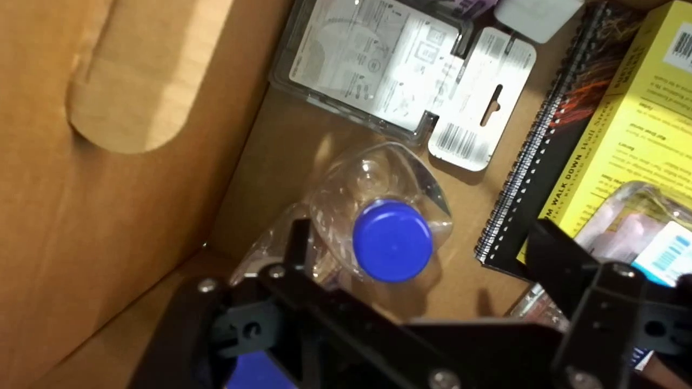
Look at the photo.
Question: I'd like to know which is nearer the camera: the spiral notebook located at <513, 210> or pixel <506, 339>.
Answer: pixel <506, 339>

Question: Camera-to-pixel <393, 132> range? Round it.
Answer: roughly 30 centimeters

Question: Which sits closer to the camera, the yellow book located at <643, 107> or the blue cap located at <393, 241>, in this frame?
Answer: the blue cap

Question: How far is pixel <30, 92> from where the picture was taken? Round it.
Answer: roughly 9 centimeters

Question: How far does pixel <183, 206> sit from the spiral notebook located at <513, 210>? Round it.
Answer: roughly 25 centimeters

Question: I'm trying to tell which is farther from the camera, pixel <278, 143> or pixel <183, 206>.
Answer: pixel <278, 143>

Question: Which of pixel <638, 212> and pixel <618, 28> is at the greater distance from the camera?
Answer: pixel <618, 28>

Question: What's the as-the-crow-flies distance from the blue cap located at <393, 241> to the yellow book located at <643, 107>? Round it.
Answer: roughly 23 centimeters

